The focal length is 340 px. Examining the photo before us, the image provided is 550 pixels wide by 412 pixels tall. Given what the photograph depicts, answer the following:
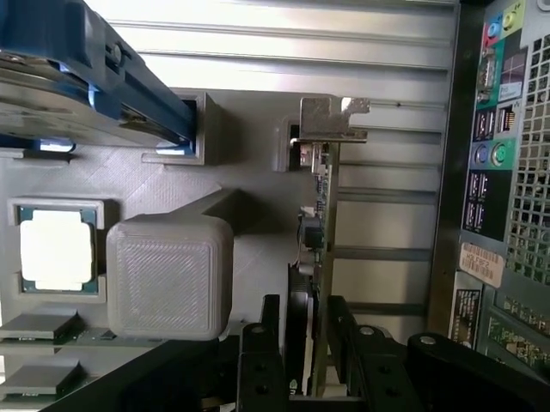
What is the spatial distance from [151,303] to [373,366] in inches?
2.21

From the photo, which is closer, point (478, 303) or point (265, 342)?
point (265, 342)

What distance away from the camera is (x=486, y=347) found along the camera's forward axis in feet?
0.689

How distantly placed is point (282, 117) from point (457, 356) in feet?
0.536

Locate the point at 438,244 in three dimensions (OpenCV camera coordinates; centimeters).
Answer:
(10.3, 2.2, 21.2)

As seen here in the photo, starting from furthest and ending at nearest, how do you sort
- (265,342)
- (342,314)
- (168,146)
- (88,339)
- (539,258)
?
(88,339)
(168,146)
(539,258)
(342,314)
(265,342)

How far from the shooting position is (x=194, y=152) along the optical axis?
177mm

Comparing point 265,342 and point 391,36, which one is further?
point 391,36

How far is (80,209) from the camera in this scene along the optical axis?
0.669ft

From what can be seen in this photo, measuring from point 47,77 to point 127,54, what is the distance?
25 mm

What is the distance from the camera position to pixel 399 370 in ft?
0.271

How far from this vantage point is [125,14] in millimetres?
211

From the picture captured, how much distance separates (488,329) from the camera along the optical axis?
20.9 cm

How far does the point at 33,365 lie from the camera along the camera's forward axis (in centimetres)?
22.2

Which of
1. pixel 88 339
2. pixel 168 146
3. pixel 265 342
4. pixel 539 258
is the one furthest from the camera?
pixel 88 339

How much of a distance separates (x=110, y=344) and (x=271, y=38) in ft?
0.706

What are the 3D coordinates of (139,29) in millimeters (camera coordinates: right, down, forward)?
(-85, -114, 212)

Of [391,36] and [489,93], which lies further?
[391,36]

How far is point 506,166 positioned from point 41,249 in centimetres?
26.6

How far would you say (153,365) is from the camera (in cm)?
8.5

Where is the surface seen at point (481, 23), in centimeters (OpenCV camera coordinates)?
(12.0, -10.8, 19.4)

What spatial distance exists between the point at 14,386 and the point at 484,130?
318mm

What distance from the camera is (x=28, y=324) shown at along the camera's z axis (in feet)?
0.678
